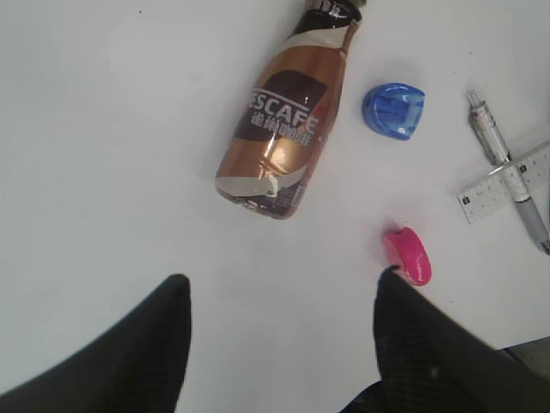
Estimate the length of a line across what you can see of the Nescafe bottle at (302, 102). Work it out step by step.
Real size ≈ 5.4 cm
Edge pixels: (256, 83), (336, 117)
Size in pixels = √((336 − 256)² + (117 − 83)²) = 87 px
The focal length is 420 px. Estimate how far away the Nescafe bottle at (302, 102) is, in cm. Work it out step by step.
Depth = focal length × real size / size in pixels = 420 × 5.4 / 87 = 26.1 cm
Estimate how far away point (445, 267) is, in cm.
33.9
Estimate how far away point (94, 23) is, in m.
0.276
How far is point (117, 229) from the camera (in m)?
0.300
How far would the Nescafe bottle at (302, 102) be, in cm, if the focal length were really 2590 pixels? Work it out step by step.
Depth = focal length × real size / size in pixels = 2590 × 5.4 / 87 = 160.8 cm
